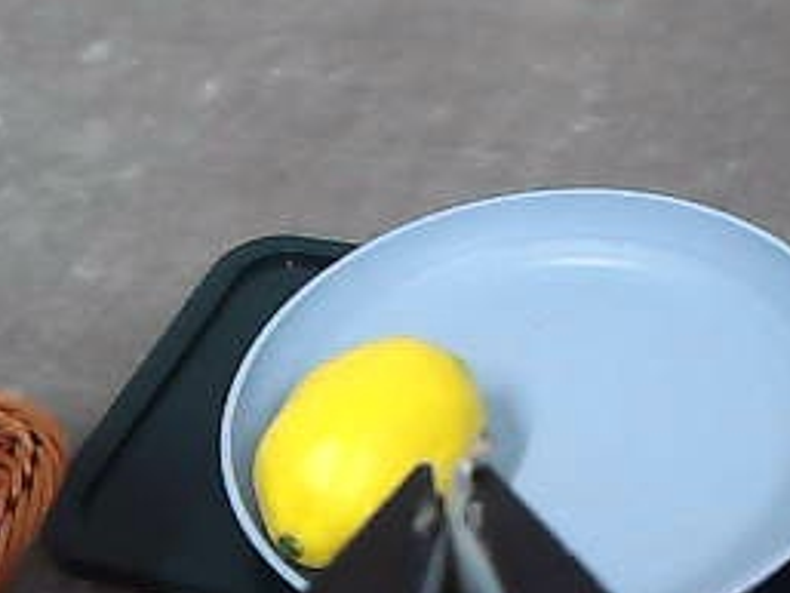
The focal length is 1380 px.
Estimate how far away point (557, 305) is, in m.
0.480
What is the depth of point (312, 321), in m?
0.474
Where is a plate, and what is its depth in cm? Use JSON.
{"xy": [668, 367], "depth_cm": 45.0}
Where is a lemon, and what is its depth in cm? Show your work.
Location: (388, 407)
Endpoints: (260, 505), (466, 370)
Span in pixels = √((466 − 260)² + (505 − 370)²) = 246 px
Physical span ≈ 7.1 cm
Distance from the camera = focal length × physical span / span in pixels = 1380 × 7.1 / 246 = 39.8 cm
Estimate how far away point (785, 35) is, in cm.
63.4
